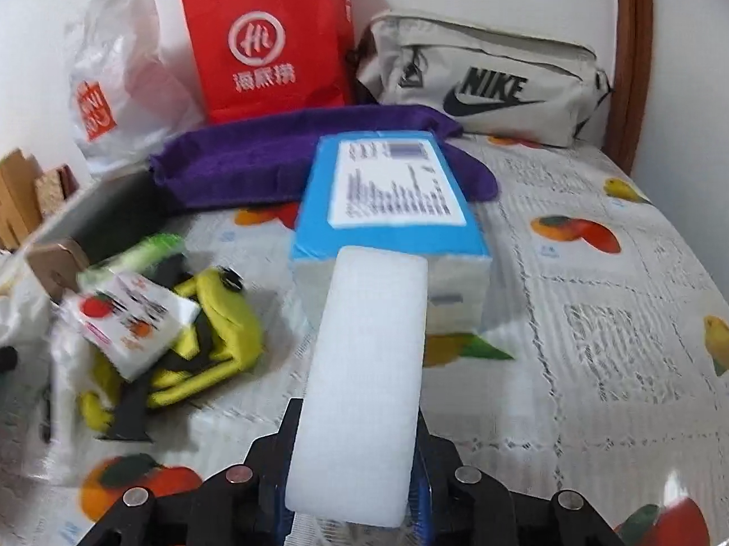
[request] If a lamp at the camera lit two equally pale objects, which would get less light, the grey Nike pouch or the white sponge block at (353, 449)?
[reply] The grey Nike pouch
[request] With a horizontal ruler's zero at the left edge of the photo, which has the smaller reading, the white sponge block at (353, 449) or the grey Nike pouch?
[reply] The white sponge block
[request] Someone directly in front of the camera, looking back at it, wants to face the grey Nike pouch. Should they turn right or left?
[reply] Left
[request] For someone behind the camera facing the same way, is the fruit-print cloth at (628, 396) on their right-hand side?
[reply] Yes
